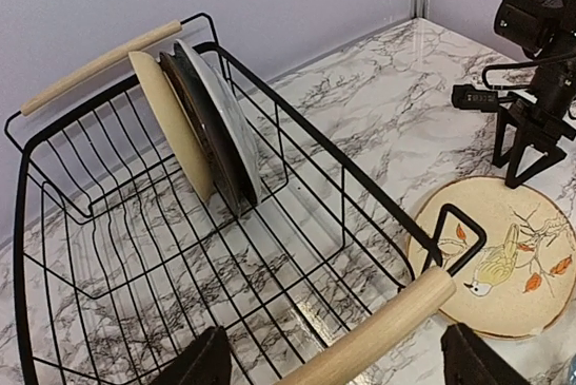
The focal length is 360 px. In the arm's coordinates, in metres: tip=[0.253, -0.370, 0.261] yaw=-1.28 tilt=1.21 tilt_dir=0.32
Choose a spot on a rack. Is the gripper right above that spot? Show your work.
Rack: at (128, 266)
Going straight down, the gripper lands at: (347, 376)
Offset right in the picture: about -0.291 m
Offset up in the picture: about 0.157 m
Picture right, in the arm's axes = (cos(yaw), sin(yaw)) = (cos(-1.28), sin(-1.28)) = (0.287, -0.958)
Picture up, in the arm's axes = (-sin(yaw), cos(yaw)) = (0.958, 0.287)
Move = offset right * picture right + offset up * picture up = -0.291 * (0.287, -0.958) + 0.157 * (0.958, 0.287) = (0.067, 0.324) m
Target = tip + move = (0.253, -0.370) + (0.067, 0.324) = (0.320, -0.046) m
Distance to move = sqrt(0.067^2 + 0.324^2) = 0.331 m
Lined up (within 0.02 m)? 0.331 >= 0.02, so no
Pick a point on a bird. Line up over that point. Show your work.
Bird: at (496, 266)
Going straight down, the gripper lands at: (347, 376)
Offset right in the picture: about 0.153 m
Offset up in the picture: about 0.135 m
Picture right, in the arm's axes = (cos(yaw), sin(yaw)) = (cos(-1.28), sin(-1.28)) = (0.287, -0.958)
Picture up, in the arm's axes = (-sin(yaw), cos(yaw)) = (0.958, 0.287)
Move = offset right * picture right + offset up * picture up = 0.153 * (0.287, -0.958) + 0.135 * (0.958, 0.287) = (0.173, -0.108) m
Target = tip + move = (0.253, -0.370) + (0.173, -0.108) = (0.426, -0.478) m
Distance to move = sqrt(0.173^2 + (-0.108)^2) = 0.204 m
Already lined up (within 0.02 m)? 0.204 >= 0.02, so no
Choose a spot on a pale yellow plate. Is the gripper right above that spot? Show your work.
Pale yellow plate: at (165, 106)
Going straight down, the gripper lands at: (347, 376)
Offset right in the picture: about -0.163 m
Offset up in the picture: about 0.224 m
Picture right, in the arm's axes = (cos(yaw), sin(yaw)) = (cos(-1.28), sin(-1.28)) = (0.287, -0.958)
Picture up, in the arm's axes = (-sin(yaw), cos(yaw)) = (0.958, 0.287)
Move = offset right * picture right + offset up * picture up = -0.163 * (0.287, -0.958) + 0.224 * (0.958, 0.287) = (0.168, 0.220) m
Target = tip + move = (0.253, -0.370) + (0.168, 0.220) = (0.421, -0.150) m
Distance to move = sqrt(0.168^2 + 0.220^2) = 0.277 m
Lined up (within 0.02 m)? 0.277 >= 0.02, so no
